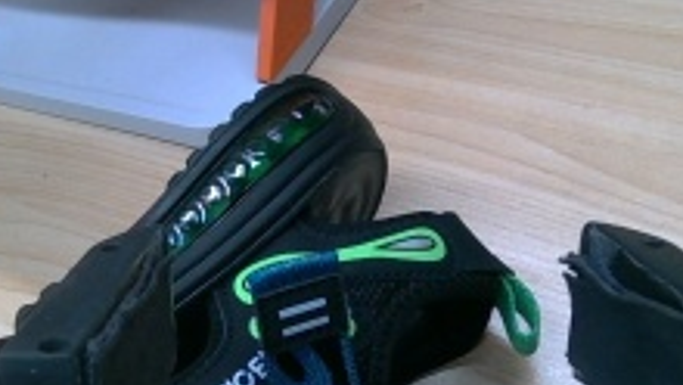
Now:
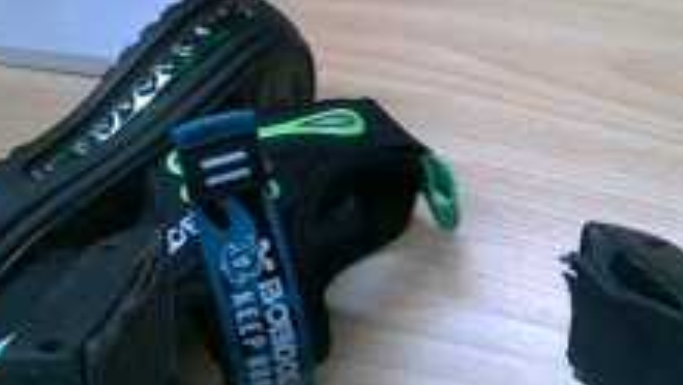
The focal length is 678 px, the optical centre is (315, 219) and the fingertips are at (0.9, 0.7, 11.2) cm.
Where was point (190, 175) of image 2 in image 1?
[266, 322]
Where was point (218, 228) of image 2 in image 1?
[292, 380]
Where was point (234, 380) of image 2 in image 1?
out of view
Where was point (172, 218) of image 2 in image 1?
[239, 359]
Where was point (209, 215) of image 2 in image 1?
[282, 366]
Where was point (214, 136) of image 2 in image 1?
[293, 282]
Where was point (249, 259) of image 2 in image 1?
out of view
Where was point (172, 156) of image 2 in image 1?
[240, 281]
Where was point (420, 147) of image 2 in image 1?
[503, 269]
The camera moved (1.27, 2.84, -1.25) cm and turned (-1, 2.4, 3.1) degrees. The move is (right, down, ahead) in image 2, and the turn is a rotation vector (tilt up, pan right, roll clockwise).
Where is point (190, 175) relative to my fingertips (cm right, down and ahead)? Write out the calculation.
Match in image 1: (266, 322)
Lens distortion: small
Without the rotation = (266, 322) rotated by (1, -2.4, -3.1) degrees = (243, 314)
Shift in y = 314 - 175 = 139 px
Pixels from centre = 314 - 219 = 95 px
Depth = (focal length × move down - pixels from centre × move ahead) / shift = (678 × 2.84 - 95 × (-1.25)) / 139 = (1925.52 - (-118.75)) / 139 = 2044.27 / 139 = 14.7 cm
Right of the camera = (x - centre x) × depth / focal length = (190 - 315) × 14.7 / 678 = -2.7 cm
Down from the camera = (y - centre y) × depth / focal length = (175 - 219) × 14.7 / 678 = -1.0 cm
From the fingertips = (right, down, depth) - fingertips = (-2.7, -1.0, 14.7) - (0.9, 0.7, 11.2) = (-3.6, -1.7, 3.5) cm
Would the fingertips close on that exact spot? no
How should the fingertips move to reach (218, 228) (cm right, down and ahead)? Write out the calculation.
Match in image 1: (292, 380)
Lens distortion: small
Without the rotation = (292, 380) rotated by (1, -2.4, -3.1) degrees = (272, 370)
Shift in y = 370 - 228 = 142 px
Pixels from centre = 370 - 219 = 151 px
Depth = (focal length × move down - pixels from centre × move ahead) / shift = (678 × 2.84 - 151 × (-1.25)) / 142 = (1925.52 - (-188.75)) / 142 = 2114.27 / 142 = 14.9 cm
Right of the camera = (x - centre x) × depth / focal length = (218 - 315) × 14.9 / 678 = -2.1 cm
Down from the camera = (y - centre y) × depth / focal length = (228 - 219) × 14.9 / 678 = 0.2 cm
From the fingertips = (right, down, depth) - fingertips = (-2.1, 0.2, 14.9) - (0.9, 0.7, 11.2) = (-3.0, -0.5, 3.7) cm
Would the fingertips close on that exact spot? no
